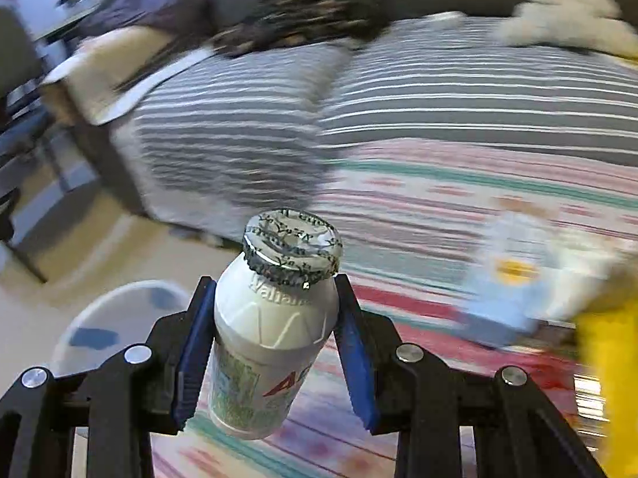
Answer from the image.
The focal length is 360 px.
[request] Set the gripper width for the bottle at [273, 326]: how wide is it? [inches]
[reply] I'd estimate 1.3 in.
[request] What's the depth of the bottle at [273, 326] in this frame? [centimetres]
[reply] Close to 9.0 cm.
